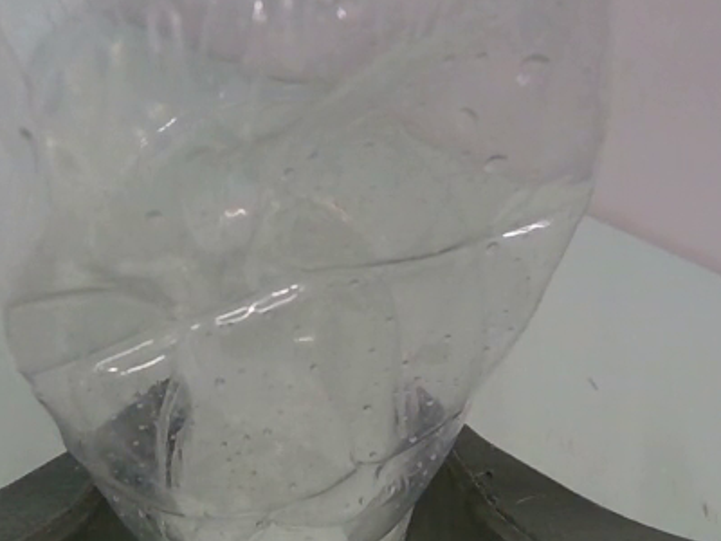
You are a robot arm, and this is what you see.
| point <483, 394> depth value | 443 millimetres |
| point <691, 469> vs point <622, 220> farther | point <622, 220> |
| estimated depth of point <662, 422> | 478 millimetres |
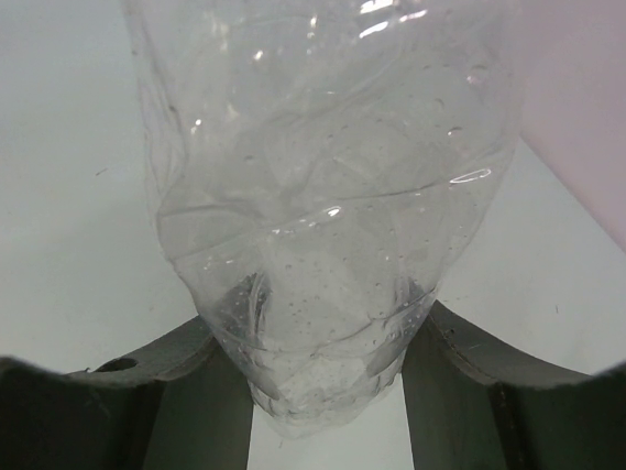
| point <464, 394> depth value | 68 millimetres |
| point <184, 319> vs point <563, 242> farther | point <563, 242> |
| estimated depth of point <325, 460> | 310 millimetres |
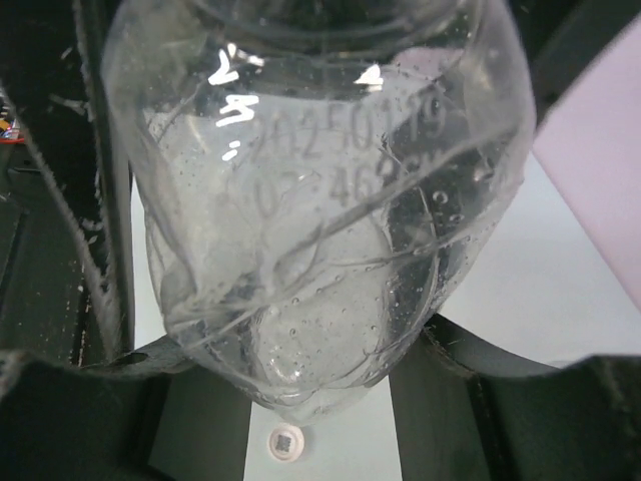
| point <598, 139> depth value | 649 millimetres |
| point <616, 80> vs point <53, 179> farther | point <616, 80> |
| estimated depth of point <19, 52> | 68 millimetres |
